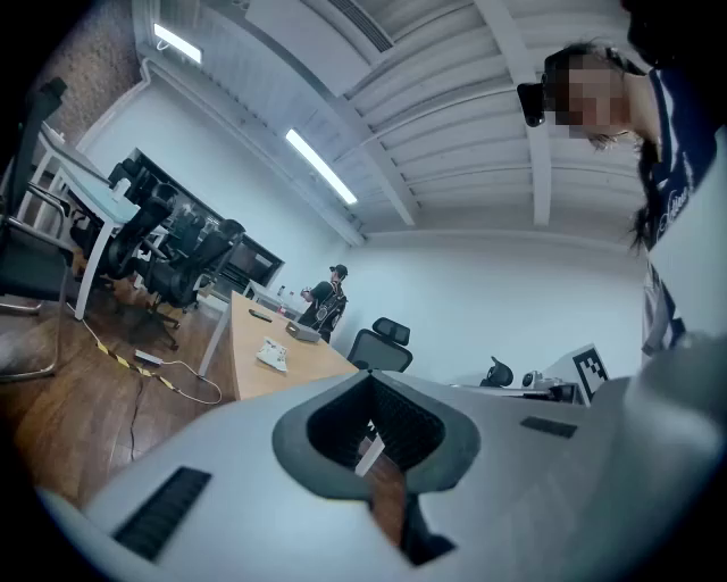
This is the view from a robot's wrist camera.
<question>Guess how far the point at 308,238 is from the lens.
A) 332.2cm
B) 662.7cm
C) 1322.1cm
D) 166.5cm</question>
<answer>A</answer>
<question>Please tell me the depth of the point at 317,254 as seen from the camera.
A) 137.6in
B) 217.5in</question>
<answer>A</answer>
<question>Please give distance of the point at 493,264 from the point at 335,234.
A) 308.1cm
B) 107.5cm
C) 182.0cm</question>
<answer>A</answer>
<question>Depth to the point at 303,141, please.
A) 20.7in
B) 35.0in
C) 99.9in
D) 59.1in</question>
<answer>D</answer>
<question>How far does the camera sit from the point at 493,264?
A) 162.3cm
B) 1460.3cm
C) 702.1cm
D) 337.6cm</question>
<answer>A</answer>
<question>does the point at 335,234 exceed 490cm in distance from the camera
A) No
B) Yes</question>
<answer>A</answer>
